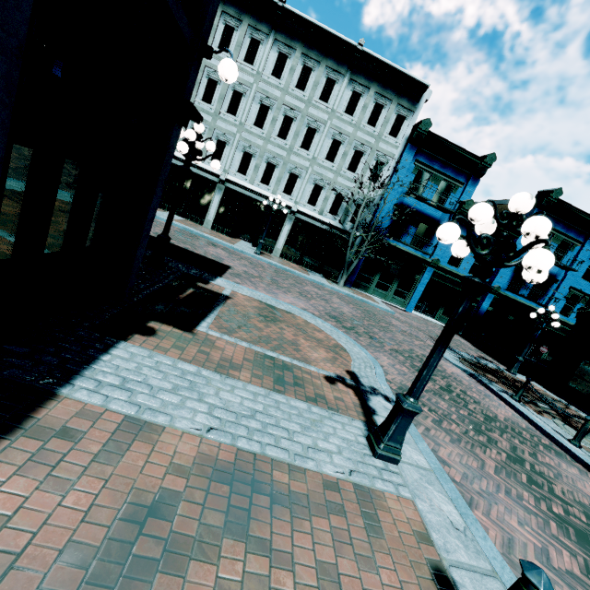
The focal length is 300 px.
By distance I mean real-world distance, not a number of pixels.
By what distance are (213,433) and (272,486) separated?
0.81 m

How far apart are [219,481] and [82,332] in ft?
8.96

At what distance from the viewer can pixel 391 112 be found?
18828 mm

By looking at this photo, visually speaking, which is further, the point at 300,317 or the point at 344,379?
the point at 300,317

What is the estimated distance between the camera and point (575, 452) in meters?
7.34

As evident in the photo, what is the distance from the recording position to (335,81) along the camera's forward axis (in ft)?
60.3

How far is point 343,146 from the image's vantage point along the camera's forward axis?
63.4ft

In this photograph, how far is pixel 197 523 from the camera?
7.54 feet

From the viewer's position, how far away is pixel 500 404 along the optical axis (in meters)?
9.20

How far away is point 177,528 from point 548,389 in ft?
58.9

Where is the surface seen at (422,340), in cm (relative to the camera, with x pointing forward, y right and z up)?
(1398, 605, -216)

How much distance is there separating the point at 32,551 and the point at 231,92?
21652mm

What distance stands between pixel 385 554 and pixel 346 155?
20.3 m

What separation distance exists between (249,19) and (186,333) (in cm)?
2059

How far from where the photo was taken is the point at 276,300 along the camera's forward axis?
980 cm

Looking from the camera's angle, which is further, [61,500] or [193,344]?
[193,344]

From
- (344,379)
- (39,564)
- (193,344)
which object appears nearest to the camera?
(39,564)

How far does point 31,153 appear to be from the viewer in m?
2.83

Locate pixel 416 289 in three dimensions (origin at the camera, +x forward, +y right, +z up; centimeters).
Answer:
(2130, 875, 43)

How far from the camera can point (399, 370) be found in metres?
8.34

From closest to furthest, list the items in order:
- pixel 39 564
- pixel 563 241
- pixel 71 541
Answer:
pixel 39 564 < pixel 71 541 < pixel 563 241

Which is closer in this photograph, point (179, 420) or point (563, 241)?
point (179, 420)

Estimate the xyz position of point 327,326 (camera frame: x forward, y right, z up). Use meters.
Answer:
(9.39, 1.04, -1.01)
